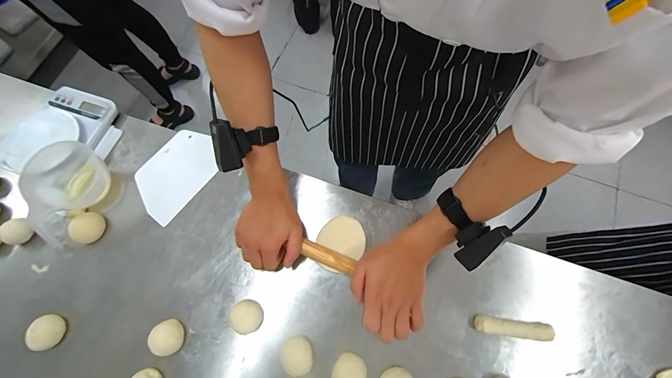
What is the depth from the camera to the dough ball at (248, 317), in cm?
46.9
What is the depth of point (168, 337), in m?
0.451
